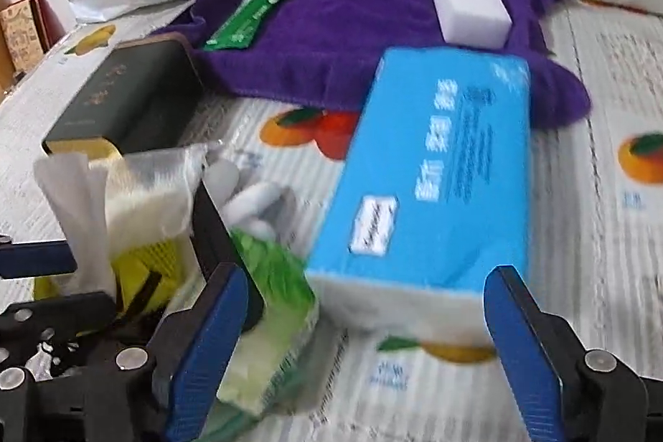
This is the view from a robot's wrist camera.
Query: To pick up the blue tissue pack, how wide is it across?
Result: 3.3 in
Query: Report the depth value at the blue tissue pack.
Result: 7.0 in
